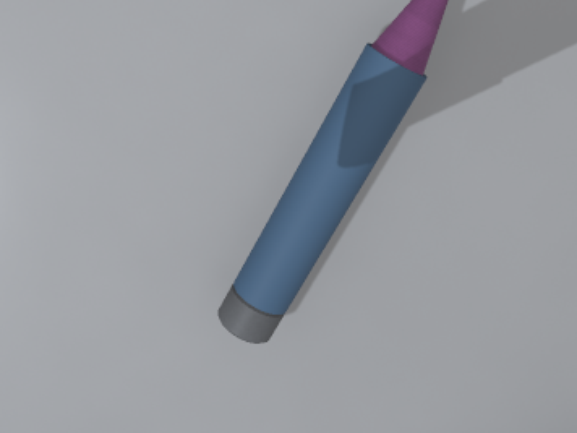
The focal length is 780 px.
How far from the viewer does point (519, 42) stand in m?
0.205

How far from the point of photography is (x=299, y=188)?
20.3cm

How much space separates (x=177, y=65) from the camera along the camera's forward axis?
0.204 metres

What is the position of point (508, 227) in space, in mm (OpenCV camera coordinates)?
(62, 3, 224)

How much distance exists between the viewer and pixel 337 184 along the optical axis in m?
0.199

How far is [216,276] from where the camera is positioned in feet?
0.743

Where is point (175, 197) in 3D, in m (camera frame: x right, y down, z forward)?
(-0.031, -0.005, 0.217)

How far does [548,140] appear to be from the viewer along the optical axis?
0.704 ft

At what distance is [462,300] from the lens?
23.2cm

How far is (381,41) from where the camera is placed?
0.192 meters
